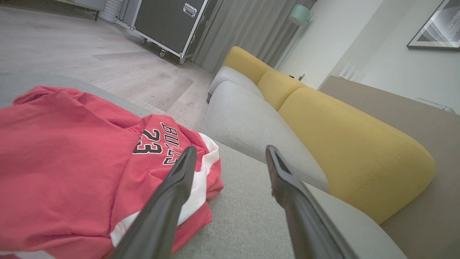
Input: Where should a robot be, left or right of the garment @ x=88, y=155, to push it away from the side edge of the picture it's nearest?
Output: Left
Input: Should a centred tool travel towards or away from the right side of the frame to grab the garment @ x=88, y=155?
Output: Away from
